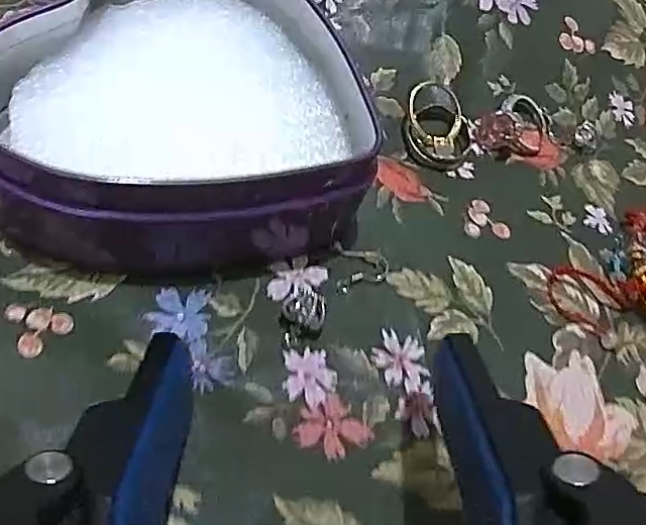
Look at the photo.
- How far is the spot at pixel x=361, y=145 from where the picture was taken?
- Roughly 14.1 cm.
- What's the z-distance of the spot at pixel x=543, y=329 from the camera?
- The camera is 16.3 cm from the spot at pixel x=543, y=329.
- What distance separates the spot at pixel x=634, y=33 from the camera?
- The spot at pixel x=634, y=33 sits about 23.9 cm away.
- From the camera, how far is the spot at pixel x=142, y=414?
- The camera is 9.1 cm from the spot at pixel x=142, y=414.
